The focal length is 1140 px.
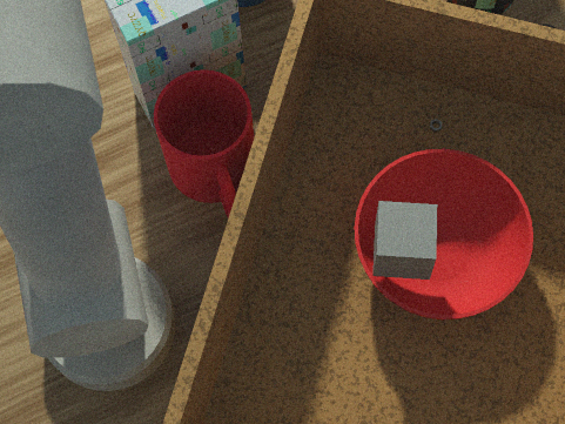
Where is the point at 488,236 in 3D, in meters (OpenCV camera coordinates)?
(0.166, 0.020, 0.924)

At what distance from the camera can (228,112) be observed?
942mm

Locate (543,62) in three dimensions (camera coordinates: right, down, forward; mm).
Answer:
(205, -117, 895)

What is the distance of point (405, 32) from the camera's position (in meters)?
0.912

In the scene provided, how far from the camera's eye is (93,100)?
451 millimetres

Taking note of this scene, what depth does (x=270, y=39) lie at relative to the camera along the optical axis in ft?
3.280

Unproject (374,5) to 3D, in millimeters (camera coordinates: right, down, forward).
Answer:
(71, -161, 887)

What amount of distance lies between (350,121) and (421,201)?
94 mm

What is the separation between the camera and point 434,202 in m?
0.937

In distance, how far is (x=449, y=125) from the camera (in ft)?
3.170

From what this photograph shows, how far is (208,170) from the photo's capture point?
882 mm

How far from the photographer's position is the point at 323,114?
97.2 cm

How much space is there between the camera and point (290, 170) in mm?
955

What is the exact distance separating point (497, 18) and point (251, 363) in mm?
328
